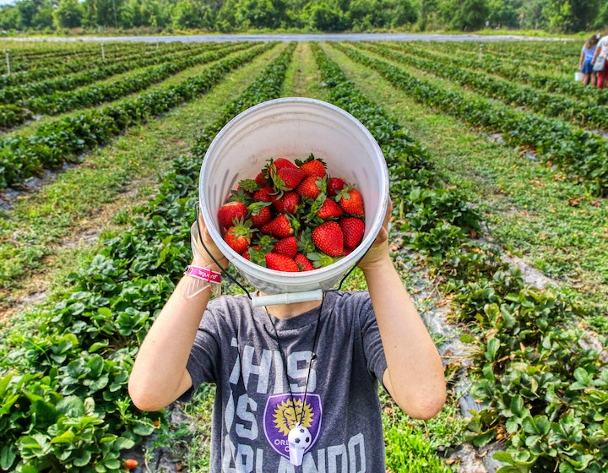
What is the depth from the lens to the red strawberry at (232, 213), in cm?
120.4
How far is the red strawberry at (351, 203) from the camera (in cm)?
124.2
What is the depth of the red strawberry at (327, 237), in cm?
115.2
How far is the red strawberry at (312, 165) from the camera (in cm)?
130.4
